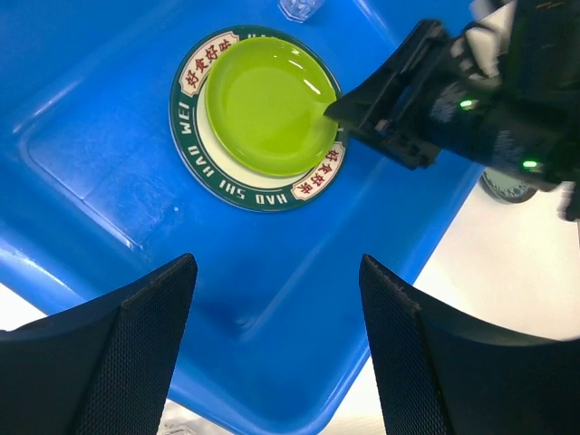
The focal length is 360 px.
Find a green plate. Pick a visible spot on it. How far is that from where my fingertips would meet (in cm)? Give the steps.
Where the fingertips would meet: at (275, 260), depth ≈ 14.9 cm
Green plate: at (270, 92), depth ≈ 38.3 cm
Ahead = object depth - fingertip depth = 38.3 - 14.9 = 23.4 cm
Right of the fingertips ≈ -1.5 cm
Down from the fingertips ≈ -15.5 cm
Distance = √(ahead² + right² + down²) = √(23.4² + (-1.5)² + (-15.5)²) = 28.1 cm
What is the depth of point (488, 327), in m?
0.077
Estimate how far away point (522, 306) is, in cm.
56.1
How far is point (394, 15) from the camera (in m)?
0.463
